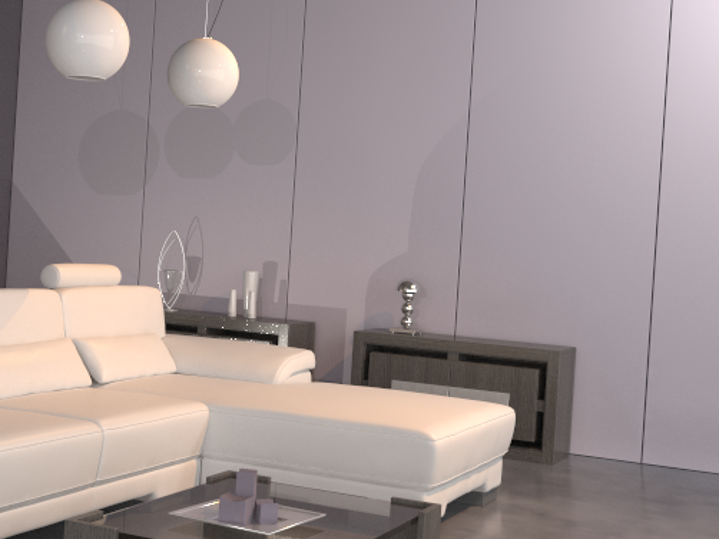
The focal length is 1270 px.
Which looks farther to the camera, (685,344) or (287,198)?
(287,198)

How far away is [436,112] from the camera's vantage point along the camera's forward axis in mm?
6940

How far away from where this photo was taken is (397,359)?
657 cm

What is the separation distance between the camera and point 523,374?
6336mm

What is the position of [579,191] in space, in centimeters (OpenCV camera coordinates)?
(112, -40, 666)

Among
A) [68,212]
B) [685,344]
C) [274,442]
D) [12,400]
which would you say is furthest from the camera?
[68,212]

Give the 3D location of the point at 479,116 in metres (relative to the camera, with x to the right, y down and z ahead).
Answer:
(0.63, -0.81, 6.86)

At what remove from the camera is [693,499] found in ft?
18.7

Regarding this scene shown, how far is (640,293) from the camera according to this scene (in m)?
6.55

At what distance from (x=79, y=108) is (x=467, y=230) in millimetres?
2616

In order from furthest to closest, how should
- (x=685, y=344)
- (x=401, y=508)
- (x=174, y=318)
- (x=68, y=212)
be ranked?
(x=68, y=212)
(x=174, y=318)
(x=685, y=344)
(x=401, y=508)

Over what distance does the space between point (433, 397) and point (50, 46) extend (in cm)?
208

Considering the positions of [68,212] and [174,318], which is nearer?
[174,318]

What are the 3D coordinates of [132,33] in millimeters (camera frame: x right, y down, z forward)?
(-1387, -1444, 7648)

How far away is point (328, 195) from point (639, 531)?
2.89 metres

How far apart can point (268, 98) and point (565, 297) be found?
2.04m

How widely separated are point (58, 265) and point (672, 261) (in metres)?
3.10

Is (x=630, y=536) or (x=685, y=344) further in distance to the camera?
(x=685, y=344)

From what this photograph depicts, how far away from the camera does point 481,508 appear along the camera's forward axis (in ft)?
16.9

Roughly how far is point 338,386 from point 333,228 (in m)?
1.91

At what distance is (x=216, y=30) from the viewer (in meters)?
7.43

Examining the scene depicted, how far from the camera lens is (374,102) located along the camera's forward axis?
707cm

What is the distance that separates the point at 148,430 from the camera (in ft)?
14.1
